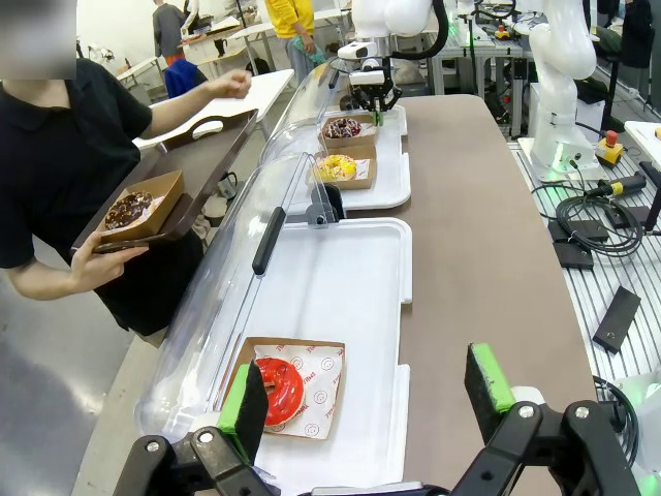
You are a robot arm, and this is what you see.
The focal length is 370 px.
> the depth at the point at <334, 413>? I need it in centimetres. Answer in JSON.
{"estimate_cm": 41.2}
> i need the depth for the point at <319, 298>
I need it in centimetres. Answer in JSON.
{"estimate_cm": 53.8}
> What's the camera's distance to the point at <448, 180>? I need it in centimetres. Answer in JSON.
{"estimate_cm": 73.1}
> Who's closer to the camera, the point at <474, 169> or the point at <348, 409>? Answer in JSON.
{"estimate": "point at <348, 409>"}
